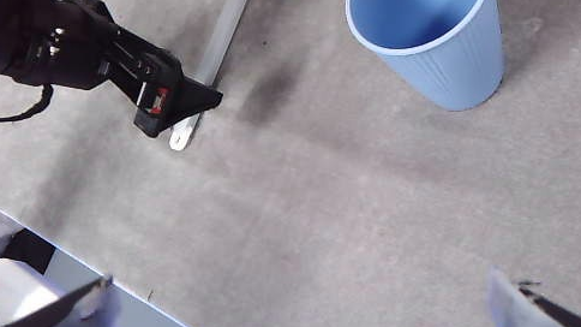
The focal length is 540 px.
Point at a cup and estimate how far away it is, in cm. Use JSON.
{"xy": [421, 4], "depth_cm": 36.5}
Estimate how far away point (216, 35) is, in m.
0.517
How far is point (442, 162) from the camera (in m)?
0.376
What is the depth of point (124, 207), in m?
0.514
